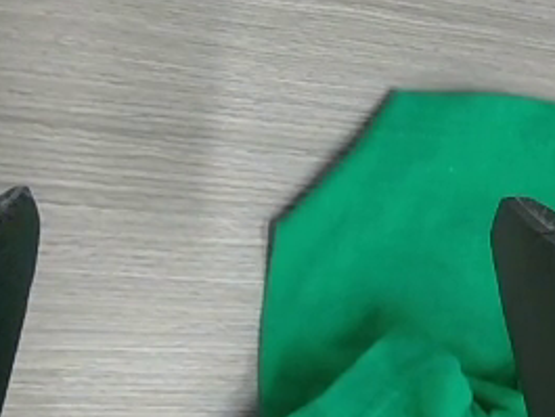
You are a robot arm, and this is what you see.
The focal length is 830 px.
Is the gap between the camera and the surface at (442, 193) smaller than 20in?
Yep
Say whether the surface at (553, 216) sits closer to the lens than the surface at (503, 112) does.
Yep
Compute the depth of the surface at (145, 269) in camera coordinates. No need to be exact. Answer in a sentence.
Looking through the camera, the surface at (145, 269) is about 13in away.
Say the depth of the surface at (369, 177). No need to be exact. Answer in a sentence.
The range from the camera to the surface at (369, 177) is 14in.
